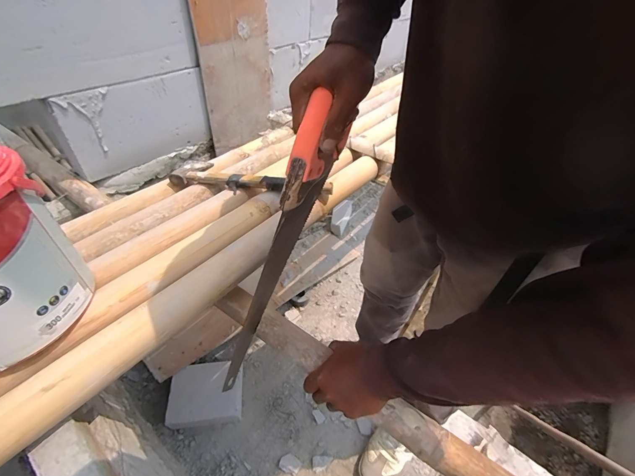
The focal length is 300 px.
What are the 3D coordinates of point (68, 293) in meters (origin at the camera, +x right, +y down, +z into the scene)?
(-0.294, 0.065, 0.347)

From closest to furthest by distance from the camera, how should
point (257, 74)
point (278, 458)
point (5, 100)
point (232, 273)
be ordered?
1. point (232, 273)
2. point (5, 100)
3. point (278, 458)
4. point (257, 74)

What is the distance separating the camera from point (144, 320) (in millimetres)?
376

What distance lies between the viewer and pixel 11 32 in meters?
0.483

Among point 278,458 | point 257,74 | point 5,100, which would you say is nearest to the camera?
point 5,100

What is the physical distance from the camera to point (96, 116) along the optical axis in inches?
25.07

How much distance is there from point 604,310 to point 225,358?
3.353 feet

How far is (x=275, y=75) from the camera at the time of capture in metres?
0.965

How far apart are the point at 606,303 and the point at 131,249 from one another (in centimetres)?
54.1

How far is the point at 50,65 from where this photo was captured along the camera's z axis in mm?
541

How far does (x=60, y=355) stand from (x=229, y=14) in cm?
81.4

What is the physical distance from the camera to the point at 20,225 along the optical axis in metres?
0.288

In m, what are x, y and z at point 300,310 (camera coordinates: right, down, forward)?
(-0.067, 0.278, 1.150)

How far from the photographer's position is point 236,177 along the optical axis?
1.902 feet

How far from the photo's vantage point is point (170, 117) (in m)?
0.771

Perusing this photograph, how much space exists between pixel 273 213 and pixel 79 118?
0.467 m

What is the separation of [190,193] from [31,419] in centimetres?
39.2

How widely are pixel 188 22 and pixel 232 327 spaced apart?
0.858 m

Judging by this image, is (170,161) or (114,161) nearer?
(114,161)

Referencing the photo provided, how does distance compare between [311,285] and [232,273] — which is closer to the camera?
[232,273]

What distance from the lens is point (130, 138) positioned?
2.357 feet

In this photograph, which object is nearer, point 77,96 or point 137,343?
point 137,343

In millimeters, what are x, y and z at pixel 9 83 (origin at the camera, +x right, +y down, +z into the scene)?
(-540, -270, 509)
